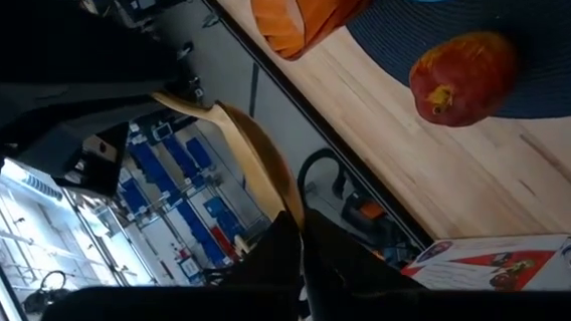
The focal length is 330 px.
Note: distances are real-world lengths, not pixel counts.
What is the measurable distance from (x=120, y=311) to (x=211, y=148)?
197.61 inches

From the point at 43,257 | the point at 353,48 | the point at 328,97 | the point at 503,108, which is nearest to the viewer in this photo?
the point at 503,108

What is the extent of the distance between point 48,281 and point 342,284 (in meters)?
5.123

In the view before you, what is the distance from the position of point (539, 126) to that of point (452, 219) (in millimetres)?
191

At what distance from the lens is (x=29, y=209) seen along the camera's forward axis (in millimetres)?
4313

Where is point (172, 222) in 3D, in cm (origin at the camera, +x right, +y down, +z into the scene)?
(-162.6, 88.9, 460.0)

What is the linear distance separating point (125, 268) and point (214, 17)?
14.948 feet

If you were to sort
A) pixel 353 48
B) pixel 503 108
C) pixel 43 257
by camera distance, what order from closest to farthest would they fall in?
pixel 503 108
pixel 353 48
pixel 43 257

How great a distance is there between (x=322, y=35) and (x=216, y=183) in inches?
182.87

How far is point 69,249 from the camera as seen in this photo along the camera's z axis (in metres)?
4.260

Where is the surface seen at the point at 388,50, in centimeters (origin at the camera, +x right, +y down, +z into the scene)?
(12.1, -12.9, 38.9)

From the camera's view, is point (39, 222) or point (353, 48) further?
point (39, 222)

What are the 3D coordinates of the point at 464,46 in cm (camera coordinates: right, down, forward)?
(13.5, -8.6, 24.9)

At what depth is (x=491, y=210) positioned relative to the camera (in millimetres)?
391

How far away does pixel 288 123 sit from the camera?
2788 millimetres

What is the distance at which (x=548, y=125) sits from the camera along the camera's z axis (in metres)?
0.293

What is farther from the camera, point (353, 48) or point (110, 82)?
point (353, 48)

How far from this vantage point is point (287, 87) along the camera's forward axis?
61.4 cm

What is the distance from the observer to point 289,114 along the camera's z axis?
2.690 metres

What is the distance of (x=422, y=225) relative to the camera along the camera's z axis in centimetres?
51.6

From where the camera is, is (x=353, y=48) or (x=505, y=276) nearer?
(x=505, y=276)

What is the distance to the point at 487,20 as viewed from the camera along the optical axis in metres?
0.287

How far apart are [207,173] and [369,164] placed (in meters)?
4.474
